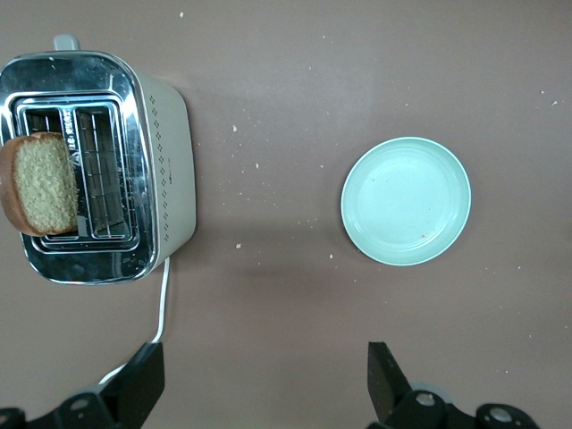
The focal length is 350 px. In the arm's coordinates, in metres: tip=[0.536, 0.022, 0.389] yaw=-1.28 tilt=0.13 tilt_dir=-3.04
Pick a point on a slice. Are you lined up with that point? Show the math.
Slice: at (38, 189)
Where the gripper would land: (288, 205)
Gap right in the picture ≈ -0.242 m
Gap up in the picture ≈ 0.055 m
Picture right, in the arm's axes = (cos(yaw), sin(yaw)) = (cos(-1.28), sin(-1.28)) = (0.287, -0.958)
Picture up, in the arm's axes = (-sin(yaw), cos(yaw)) = (0.958, 0.287)
Move = gap right × picture right + gap up × picture up = -0.242 × (0.287, -0.958) + 0.055 × (0.958, 0.287) = (-0.017, 0.248) m
Goal = tip + move = (0.536, 0.022) + (-0.017, 0.248) = (0.519, 0.270) m
Length of the move = √((-0.017)² + 0.248²) = 0.249 m
Lined up (within 0.02 m)? 0.249 ≥ 0.02, so no
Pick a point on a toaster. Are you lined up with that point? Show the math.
Toaster: at (121, 121)
Where the gripper would land: (288, 205)
Gap right in the picture ≈ -0.163 m
Gap up in the picture ≈ 0.121 m
Picture right, in the arm's axes = (cos(yaw), sin(yaw)) = (cos(-1.28), sin(-1.28)) = (0.287, -0.958)
Picture up, in the arm's axes = (-sin(yaw), cos(yaw)) = (0.958, 0.287)
Move = gap right × picture right + gap up × picture up = -0.163 × (0.287, -0.958) + 0.121 × (0.958, 0.287) = (0.069, 0.191) m
Goal = tip + move = (0.536, 0.022) + (0.069, 0.191) = (0.605, 0.213) m
Length of the move = √(0.069² + 0.191²) = 0.203 m
Lined up (within 0.02 m)? 0.203 ≥ 0.02, so no
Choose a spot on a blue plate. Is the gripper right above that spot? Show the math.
Blue plate: at (406, 194)
Where the gripper would land: (288, 205)
Gap right in the picture ≈ 0.183 m
Gap up in the picture ≈ 0.015 m
Picture right, in the arm's axes = (cos(yaw), sin(yaw)) = (cos(-1.28), sin(-1.28)) = (0.287, -0.958)
Picture up, in the arm's axes = (-sin(yaw), cos(yaw)) = (0.958, 0.287)
Move = gap right × picture right + gap up × picture up = 0.183 × (0.287, -0.958) + 0.015 × (0.958, 0.287) = (0.067, -0.171) m
Goal = tip + move = (0.536, 0.022) + (0.067, -0.171) = (0.603, -0.149) m
Length of the move = √(0.067² + (-0.171)²) = 0.184 m
Lined up (within 0.02 m)? 0.184 ≥ 0.02, so no
